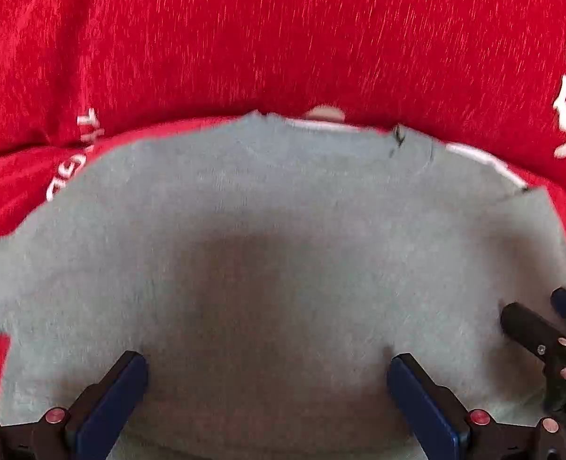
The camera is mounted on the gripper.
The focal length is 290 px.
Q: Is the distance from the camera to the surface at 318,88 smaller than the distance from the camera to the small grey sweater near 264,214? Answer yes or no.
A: no
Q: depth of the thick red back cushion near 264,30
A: approx. 0.191 m
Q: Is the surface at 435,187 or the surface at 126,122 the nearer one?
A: the surface at 435,187
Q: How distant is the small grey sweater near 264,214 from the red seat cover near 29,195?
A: approx. 0.257 m
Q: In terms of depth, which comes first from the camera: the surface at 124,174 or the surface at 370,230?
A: the surface at 370,230
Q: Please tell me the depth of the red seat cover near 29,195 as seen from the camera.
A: approx. 0.215 m
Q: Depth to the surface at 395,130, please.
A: approx. 0.255 m
